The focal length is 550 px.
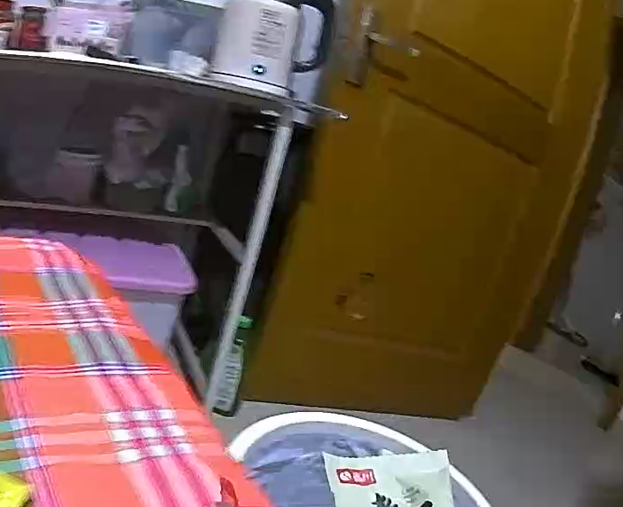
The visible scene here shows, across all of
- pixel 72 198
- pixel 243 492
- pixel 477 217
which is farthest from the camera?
pixel 477 217

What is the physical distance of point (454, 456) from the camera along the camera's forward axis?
1465 mm

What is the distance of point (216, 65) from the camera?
0.968 metres

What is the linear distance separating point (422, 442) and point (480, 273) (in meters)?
0.499

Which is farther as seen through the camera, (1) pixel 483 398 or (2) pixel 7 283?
(1) pixel 483 398

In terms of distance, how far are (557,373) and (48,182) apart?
103.68 inches

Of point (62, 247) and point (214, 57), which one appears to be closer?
point (62, 247)

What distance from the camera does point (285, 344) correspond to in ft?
4.267

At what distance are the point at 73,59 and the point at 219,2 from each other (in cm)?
41.6

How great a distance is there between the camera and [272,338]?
128.1 centimetres

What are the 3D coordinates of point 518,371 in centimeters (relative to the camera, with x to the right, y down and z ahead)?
(101.8, 48.3, 247.3)

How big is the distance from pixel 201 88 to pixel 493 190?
2.668 feet

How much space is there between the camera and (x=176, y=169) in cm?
123.8

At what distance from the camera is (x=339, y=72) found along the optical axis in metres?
1.144

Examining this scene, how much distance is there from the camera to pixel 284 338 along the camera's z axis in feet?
4.249

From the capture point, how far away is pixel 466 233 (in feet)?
4.671

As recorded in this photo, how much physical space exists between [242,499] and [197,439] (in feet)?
0.160

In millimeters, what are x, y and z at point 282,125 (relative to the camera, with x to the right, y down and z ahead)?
(-42, -240, 1009)

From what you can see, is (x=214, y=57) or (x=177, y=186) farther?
(x=177, y=186)

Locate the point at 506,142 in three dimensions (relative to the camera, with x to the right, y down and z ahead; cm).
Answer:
(52.2, -31.8, 137.1)

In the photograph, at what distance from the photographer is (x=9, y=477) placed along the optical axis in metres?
0.207

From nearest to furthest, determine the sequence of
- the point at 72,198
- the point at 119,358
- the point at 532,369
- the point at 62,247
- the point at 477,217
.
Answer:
the point at 119,358 < the point at 62,247 < the point at 72,198 < the point at 477,217 < the point at 532,369

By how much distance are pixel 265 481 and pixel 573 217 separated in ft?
9.134
